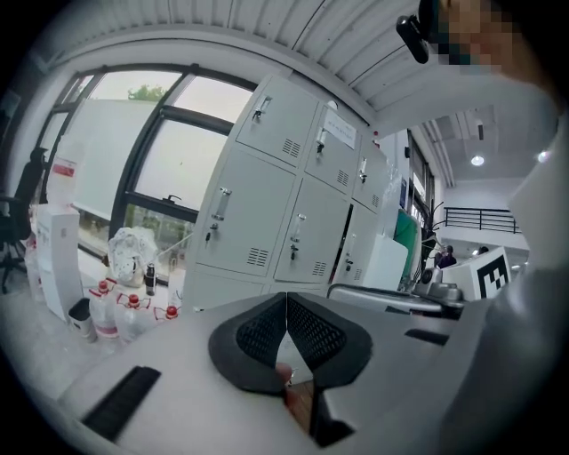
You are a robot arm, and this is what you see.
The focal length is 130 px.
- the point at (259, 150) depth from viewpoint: 0.449 m
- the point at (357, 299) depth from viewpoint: 0.096 m
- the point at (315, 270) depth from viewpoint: 0.579 m
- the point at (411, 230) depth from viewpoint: 1.114 m
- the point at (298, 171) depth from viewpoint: 0.513 m
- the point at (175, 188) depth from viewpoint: 0.896 m
